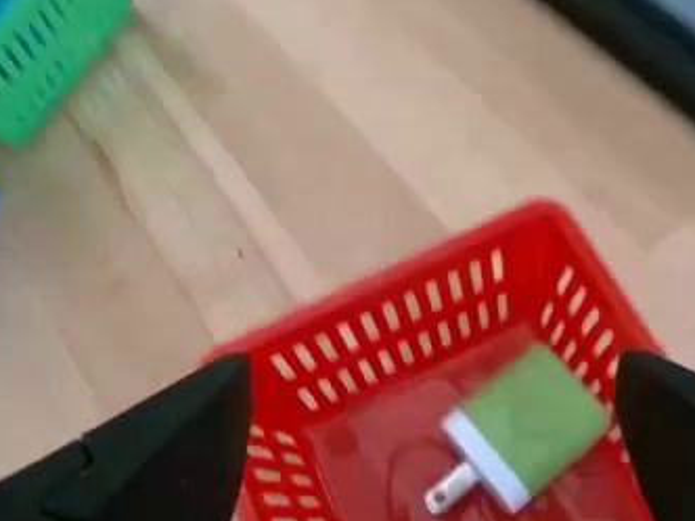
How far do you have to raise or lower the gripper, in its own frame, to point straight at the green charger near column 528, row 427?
Down 2.1 in
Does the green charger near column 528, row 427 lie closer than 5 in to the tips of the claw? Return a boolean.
True
